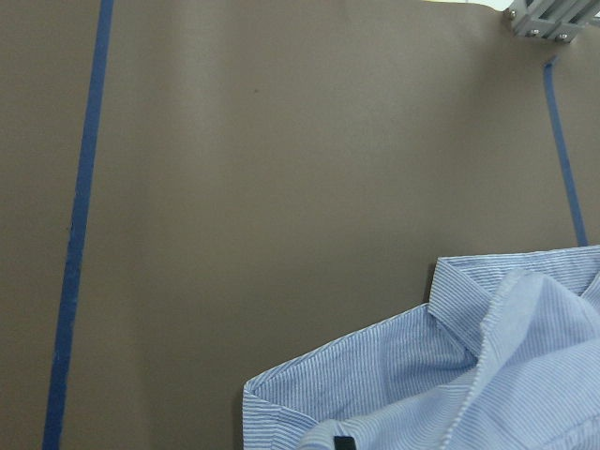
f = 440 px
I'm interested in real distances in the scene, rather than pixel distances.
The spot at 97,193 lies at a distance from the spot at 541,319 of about 0.31 metres.
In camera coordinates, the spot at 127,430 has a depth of 0.26 metres.
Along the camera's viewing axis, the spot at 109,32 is 0.34 metres out.
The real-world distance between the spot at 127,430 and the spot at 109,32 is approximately 0.29 metres.
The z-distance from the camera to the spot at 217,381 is 0.28 metres.
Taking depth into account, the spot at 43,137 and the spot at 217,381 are 0.21 metres apart.
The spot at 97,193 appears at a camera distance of 0.30 metres.
